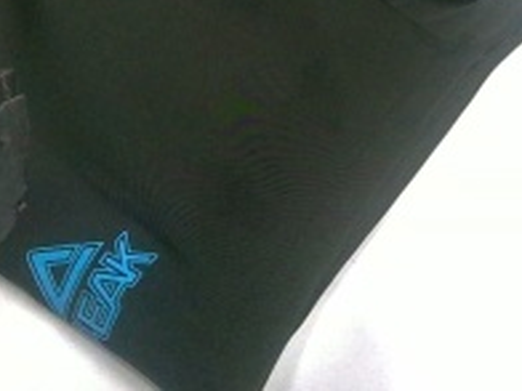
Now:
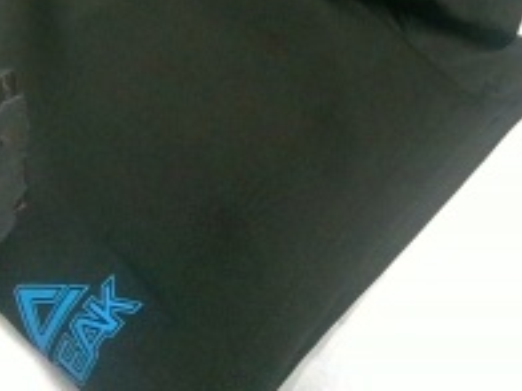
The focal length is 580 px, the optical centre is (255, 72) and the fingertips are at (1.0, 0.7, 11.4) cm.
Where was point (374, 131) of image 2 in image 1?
[362, 84]
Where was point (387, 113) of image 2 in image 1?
[372, 66]
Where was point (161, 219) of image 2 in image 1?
[165, 176]
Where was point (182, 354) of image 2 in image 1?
[203, 299]
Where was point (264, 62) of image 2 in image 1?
[249, 28]
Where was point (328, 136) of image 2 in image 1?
[318, 91]
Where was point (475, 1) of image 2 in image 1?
out of view
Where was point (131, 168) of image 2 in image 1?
[130, 133]
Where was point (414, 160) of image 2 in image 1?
[403, 107]
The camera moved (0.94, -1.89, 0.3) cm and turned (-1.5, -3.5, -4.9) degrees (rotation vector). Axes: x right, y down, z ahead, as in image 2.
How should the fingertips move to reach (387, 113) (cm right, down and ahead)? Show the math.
Match in image 1: (372, 66)
Lens distortion: small
Without the rotation = (372, 66) rotated by (1.5, 3.5, 4.9) degrees = (410, 62)
Shift in y = 62 - 113 = -51 px
Pixels from centre = 62 - 72 = -10 px
Depth = (focal length · move down - pixels from centre · move ahead) / shift = (580 · (-1.89) - (-10) · 0.3) / (-51) = (-1096.2 - (-3)) / (-51) = -1093.2 / (-51) = 21.4 cm
Right of the camera = (x - centre x) · depth / focal length = (387 - 255) · 21.4 / 580 = 4.9 cm
Down from the camera = (y - centre y) · depth / focal length = (113 - 72) · 21.4 / 580 = 1.5 cm
Offset = (right, down, depth) - fingertips = (4.9, 1.5, 21.4) - (1.0, 0.7, 11.4) = (3.9, 0.8, 10.0) cm
Between the fingers? no
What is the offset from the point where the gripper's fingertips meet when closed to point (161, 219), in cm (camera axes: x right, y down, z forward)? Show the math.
Match in image 1: (165, 176)
Lens distortion: small
Without the rotation = (165, 176) rotated by (1.5, 3.5, 4.9) degrees = (193, 153)
Shift in y = 153 - 219 = -66 px
Pixels from centre = 153 - 72 = 81 px
Depth = (focal length · move down - pixels from centre · move ahead) / shift = (580 · (-1.89) - 81 · 0.3) / (-66) = (-1096.2 - 24.3) / (-66) = -1120.5 / (-66) = 17.0 cm
Right of the camera = (x - centre x) · depth / focal length = (161 - 255) · 17.0 / 580 = -2.8 cm
Down from the camera = (y - centre y) · depth / focal length = (219 - 72) · 17.0 / 580 = 4.3 cm
Offset = (right, down, depth) - fingertips = (-2.8, 4.3, 17.0) - (1.0, 0.7, 11.4) = (-3.8, 3.6, 5.6) cm
Between the fingers? no
